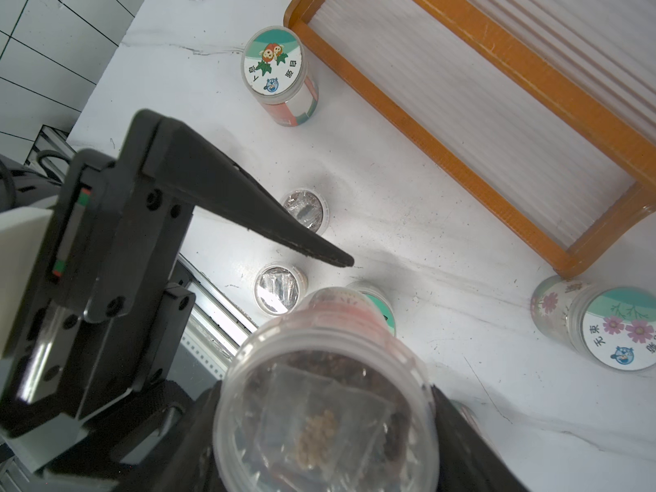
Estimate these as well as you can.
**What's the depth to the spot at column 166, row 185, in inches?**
3.6

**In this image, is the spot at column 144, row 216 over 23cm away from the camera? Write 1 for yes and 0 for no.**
0

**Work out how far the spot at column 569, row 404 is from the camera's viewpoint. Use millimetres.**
361

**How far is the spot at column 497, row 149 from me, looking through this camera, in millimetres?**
375

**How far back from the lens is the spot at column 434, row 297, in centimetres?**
38.9

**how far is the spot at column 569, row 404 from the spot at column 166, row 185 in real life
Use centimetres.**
50.0

